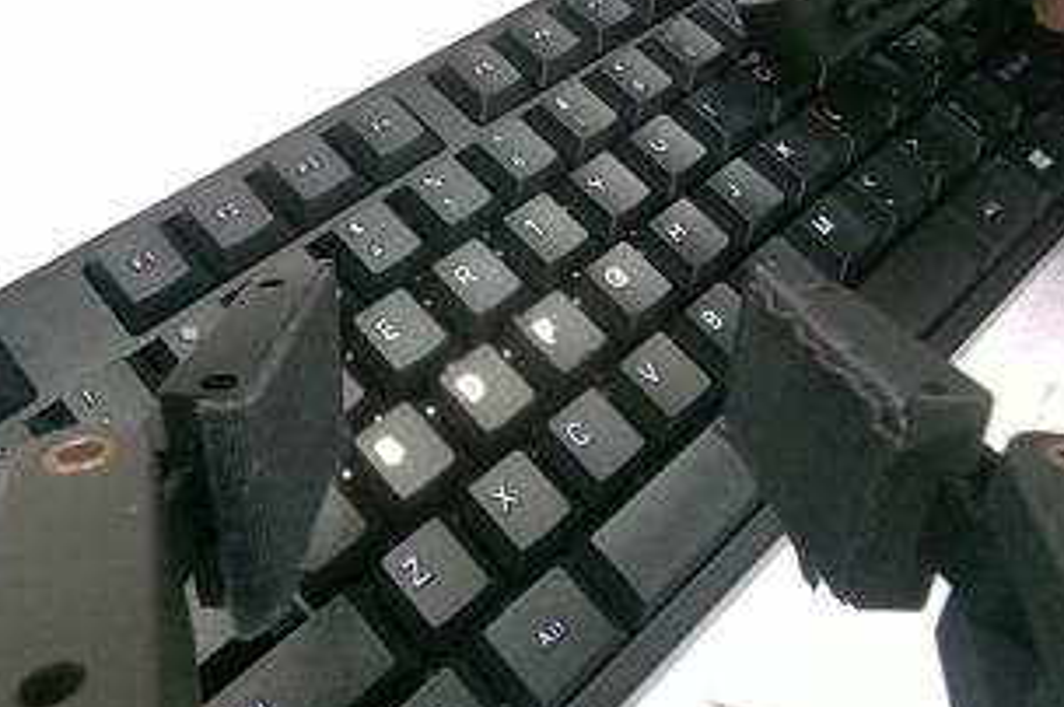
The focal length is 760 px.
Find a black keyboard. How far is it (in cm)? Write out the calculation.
Position in the image: (544, 190)
Edges: (445, 49), (737, 584)
Size in the image = √((737 - 445)² + (584 - 49)²) = 609 px
True size ≈ 12.9 cm
Depth = focal length · true size / size in the image = 760 · 12.9 / 609 = 16.1 cm
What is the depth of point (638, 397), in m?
0.141
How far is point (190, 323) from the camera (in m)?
0.137
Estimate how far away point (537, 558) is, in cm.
12.8
